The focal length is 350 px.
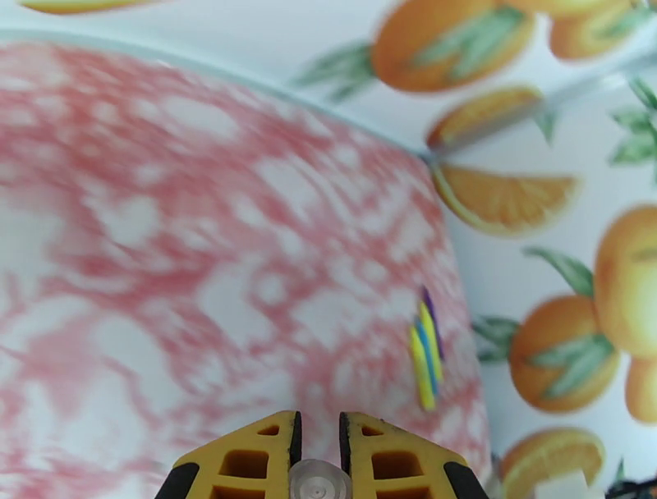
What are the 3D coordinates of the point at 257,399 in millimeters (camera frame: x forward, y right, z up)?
(260, -51, -117)

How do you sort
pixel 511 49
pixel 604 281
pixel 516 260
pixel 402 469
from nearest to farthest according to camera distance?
pixel 402 469 → pixel 511 49 → pixel 604 281 → pixel 516 260

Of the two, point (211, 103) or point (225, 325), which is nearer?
point (225, 325)

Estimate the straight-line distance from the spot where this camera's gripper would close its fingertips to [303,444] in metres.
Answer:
0.223

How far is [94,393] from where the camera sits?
17.1cm

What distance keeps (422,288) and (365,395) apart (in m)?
0.219

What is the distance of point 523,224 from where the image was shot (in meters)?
0.621

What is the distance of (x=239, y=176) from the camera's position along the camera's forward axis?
12.44 inches

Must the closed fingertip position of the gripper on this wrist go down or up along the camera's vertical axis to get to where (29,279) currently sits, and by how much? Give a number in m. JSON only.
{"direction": "up", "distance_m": 0.032}

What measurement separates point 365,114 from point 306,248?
0.989ft

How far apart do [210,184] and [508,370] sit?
68.5 cm

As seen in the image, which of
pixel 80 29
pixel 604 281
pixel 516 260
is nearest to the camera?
pixel 80 29

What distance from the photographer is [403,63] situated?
42.1 centimetres

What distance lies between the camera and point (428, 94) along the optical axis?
0.509 metres

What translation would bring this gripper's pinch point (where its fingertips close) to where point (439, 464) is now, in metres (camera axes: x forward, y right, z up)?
(-0.030, 0.023, 0.004)

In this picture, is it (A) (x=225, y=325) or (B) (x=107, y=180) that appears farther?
(A) (x=225, y=325)

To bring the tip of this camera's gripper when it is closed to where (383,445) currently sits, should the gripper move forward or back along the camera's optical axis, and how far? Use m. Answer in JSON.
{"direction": "back", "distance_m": 0.021}

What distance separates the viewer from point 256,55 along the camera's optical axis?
1.150 feet

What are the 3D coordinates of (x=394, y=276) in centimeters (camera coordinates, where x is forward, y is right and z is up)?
(46.7, 10.0, -2.9)

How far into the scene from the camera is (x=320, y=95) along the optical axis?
0.462 m

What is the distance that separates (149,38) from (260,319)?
30.3cm

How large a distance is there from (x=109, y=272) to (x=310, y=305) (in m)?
0.191

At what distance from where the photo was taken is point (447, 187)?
0.734 meters

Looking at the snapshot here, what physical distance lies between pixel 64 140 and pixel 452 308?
2.000 feet

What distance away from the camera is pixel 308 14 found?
30.4 cm

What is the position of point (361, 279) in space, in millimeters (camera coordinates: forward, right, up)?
(409, 48, -29)

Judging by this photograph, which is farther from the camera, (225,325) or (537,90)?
(537,90)
